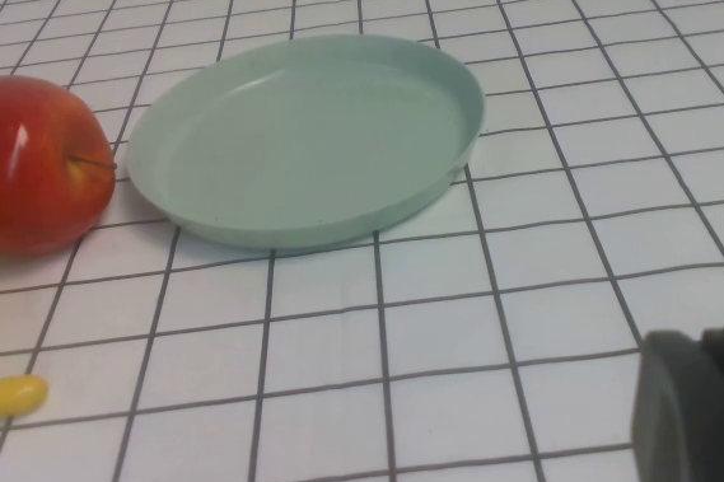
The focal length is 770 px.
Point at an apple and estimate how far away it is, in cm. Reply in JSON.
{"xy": [45, 168], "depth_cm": 34.3}
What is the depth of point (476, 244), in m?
0.358
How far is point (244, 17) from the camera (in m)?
0.559
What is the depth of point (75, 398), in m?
0.313
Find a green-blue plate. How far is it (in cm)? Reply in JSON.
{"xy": [306, 136], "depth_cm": 43.3}
